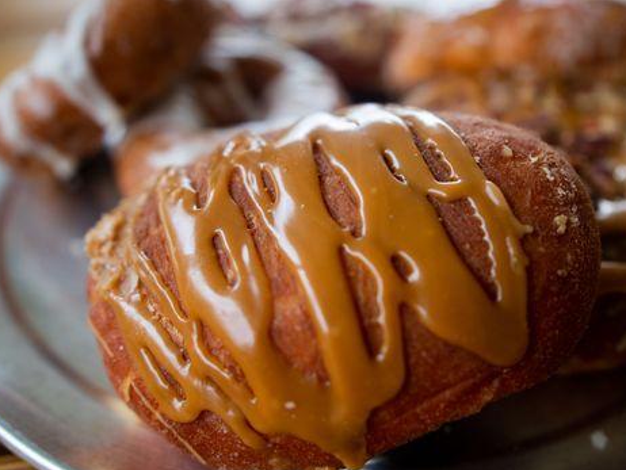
### Verify: width of the caramel glazed donut at (343, 287) > 10 cm?
No

### What's the real length of the caramel glazed donut at (343, 287), longest dimension, in cm? Use a full sentence.
Physically, the caramel glazed donut at (343, 287) is about 10.5 cm in length.

### Need depth of the caramel glazed donut at (343, 287) from the camera. (Unit: cm) Use a full sentence.
Judging by eye, the caramel glazed donut at (343, 287) is 24.3 cm from the camera.

